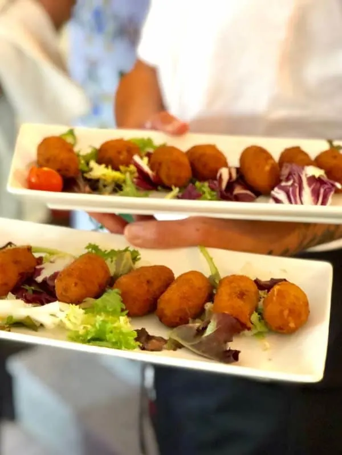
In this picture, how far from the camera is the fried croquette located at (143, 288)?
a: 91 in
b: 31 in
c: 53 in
b
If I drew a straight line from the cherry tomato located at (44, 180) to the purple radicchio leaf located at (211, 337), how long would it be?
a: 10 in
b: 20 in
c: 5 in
a
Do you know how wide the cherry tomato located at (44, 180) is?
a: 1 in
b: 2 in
a
